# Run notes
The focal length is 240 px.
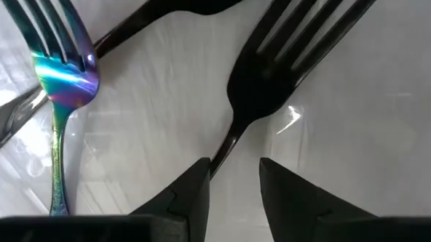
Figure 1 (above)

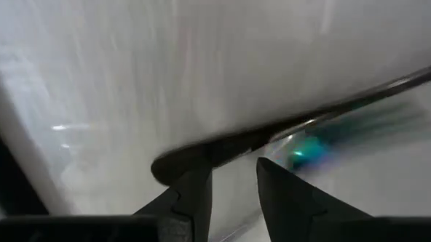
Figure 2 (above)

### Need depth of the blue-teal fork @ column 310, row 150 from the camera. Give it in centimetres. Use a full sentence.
The z-distance from the camera to the blue-teal fork @ column 310, row 150 is 10.5cm.

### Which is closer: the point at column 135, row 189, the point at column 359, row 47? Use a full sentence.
Depth-wise, of the point at column 135, row 189 and the point at column 359, row 47, the nearer is the point at column 359, row 47.

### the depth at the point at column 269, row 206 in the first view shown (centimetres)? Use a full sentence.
In camera coordinates, the point at column 269, row 206 in the first view shown has a depth of 8.9cm.

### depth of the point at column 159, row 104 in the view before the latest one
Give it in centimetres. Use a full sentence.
The picture puts the point at column 159, row 104 in the view before the latest one at a depth of 9.5cm.

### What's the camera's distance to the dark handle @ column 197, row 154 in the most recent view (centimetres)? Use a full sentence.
Seen from the camera, the dark handle @ column 197, row 154 in the most recent view lies at a depth of 10.7cm.

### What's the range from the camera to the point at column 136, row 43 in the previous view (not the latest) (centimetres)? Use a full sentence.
The depth of the point at column 136, row 43 in the previous view (not the latest) is 8.1cm.

